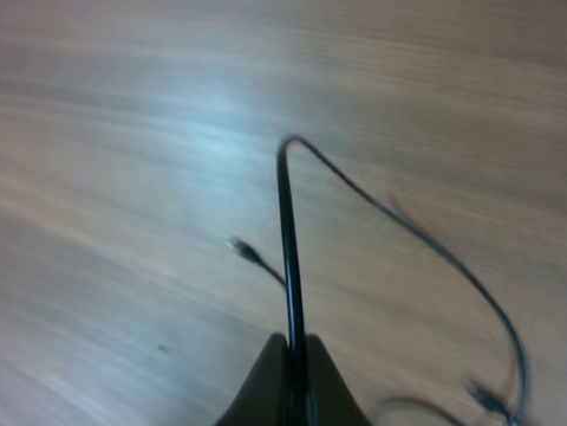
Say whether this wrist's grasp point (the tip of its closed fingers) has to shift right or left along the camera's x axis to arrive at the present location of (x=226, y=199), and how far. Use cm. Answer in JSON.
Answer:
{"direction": "left", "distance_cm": 5.4}

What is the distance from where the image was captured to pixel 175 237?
1.181 feet

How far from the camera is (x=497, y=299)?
10.21 inches

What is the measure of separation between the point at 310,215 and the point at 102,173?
229mm

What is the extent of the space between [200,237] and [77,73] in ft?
0.79

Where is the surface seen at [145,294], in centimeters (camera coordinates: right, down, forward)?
(-13.0, 7.7, 36.7)

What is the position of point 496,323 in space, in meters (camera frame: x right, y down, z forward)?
(0.148, 0.076, 0.258)

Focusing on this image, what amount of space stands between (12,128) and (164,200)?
24.0 cm

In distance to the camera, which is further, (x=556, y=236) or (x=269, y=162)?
(x=269, y=162)

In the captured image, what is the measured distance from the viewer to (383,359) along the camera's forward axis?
284mm

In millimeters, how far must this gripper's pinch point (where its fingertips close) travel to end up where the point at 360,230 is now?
212

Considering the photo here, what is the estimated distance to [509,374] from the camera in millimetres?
253

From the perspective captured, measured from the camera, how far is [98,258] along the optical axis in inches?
15.41

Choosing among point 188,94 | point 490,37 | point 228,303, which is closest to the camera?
point 490,37

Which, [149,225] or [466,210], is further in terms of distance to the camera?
[149,225]

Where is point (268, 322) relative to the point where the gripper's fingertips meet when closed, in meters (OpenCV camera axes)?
(-0.015, 0.056, 0.225)

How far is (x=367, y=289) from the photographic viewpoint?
0.959ft

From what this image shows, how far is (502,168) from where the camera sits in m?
0.27

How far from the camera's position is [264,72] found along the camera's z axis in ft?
1.12

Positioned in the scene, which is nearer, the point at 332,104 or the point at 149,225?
the point at 332,104

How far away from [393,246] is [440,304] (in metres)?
0.05

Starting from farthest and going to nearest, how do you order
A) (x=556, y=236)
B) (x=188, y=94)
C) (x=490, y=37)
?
(x=188, y=94), (x=490, y=37), (x=556, y=236)

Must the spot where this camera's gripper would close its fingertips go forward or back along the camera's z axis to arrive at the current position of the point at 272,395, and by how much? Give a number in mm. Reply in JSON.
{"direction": "back", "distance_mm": 31}

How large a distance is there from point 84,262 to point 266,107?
24.5 cm

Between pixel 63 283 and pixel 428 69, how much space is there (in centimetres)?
40.5

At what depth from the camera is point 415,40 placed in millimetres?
294

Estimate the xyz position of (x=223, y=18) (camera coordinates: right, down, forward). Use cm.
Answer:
(-5.6, -18.3, 36.1)
